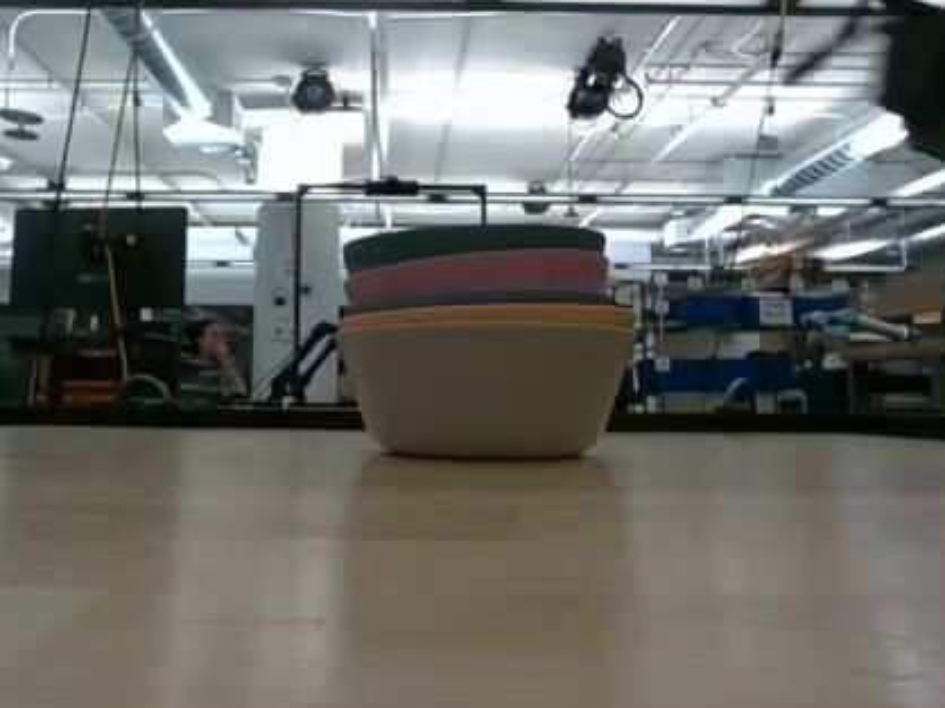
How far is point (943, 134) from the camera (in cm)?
29.7
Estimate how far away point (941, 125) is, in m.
0.287
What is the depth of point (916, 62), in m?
0.280
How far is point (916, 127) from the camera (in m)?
0.296
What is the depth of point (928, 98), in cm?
28.3
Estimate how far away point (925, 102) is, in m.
0.286
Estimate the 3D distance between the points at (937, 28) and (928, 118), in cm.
3.5
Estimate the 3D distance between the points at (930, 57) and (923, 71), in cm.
0.5
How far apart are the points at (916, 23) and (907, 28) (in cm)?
0.3
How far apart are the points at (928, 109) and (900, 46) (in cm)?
2.8
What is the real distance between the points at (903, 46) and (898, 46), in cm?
0.2
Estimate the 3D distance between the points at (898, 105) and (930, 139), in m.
0.020
